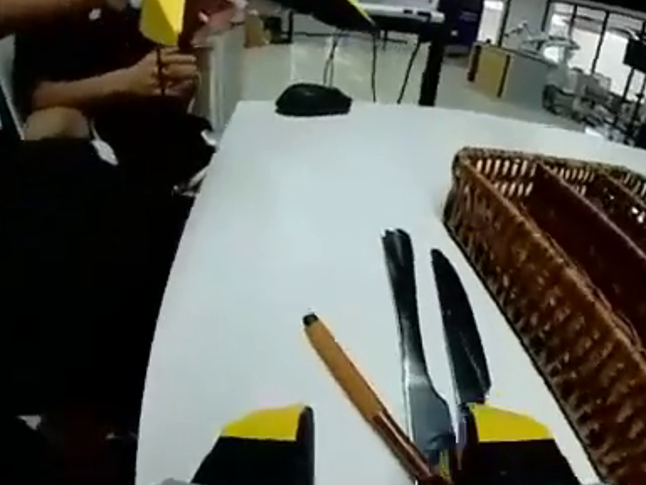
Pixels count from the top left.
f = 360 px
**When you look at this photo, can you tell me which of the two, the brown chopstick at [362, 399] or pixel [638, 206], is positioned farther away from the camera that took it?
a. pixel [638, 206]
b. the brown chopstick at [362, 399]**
a. pixel [638, 206]

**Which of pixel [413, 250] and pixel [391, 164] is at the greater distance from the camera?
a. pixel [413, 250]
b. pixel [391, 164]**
b. pixel [391, 164]

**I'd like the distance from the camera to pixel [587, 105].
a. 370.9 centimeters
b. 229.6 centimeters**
a. 370.9 centimeters

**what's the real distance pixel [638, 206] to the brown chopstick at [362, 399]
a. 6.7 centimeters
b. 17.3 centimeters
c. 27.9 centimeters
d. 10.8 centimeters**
c. 27.9 centimeters

